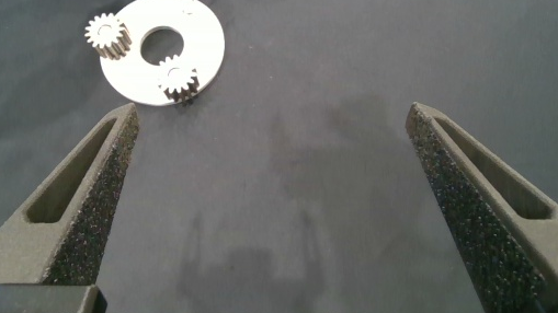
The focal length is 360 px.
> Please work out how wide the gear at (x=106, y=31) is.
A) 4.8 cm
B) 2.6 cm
A)
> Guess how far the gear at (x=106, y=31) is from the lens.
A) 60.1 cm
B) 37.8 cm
B)
